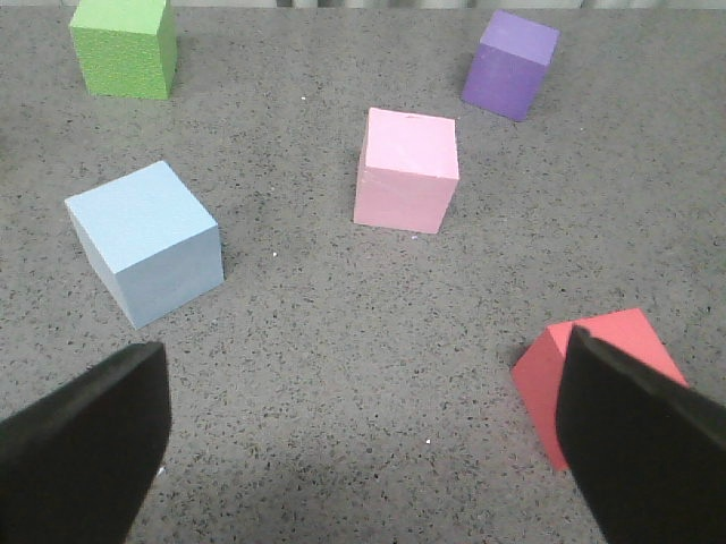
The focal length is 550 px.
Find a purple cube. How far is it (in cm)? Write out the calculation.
Position in the image: (512, 64)
Opposite edges: (476, 53), (543, 78)
Apparent span = √((543 - 476)² + (78 - 53)²) = 72 px
Physical span ≈ 5.9 cm
Depth = focal length × physical span / apparent span = 550 × 5.9 / 72 = 45.1 cm
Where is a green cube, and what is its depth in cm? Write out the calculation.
Position in the image: (121, 44)
Opposite edges: (75, 49), (177, 49)
Apparent span = 177 - 75 = 102 px
Physical span ≈ 8.0 cm
Depth = focal length × physical span / apparent span = 550 × 8.0 / 102 = 43.1 cm
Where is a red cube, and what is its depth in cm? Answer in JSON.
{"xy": [624, 331], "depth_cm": 31.0}
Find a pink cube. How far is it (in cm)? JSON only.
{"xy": [407, 170], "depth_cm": 36.1}
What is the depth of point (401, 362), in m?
0.344
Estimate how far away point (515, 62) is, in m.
0.463
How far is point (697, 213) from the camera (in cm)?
46.2
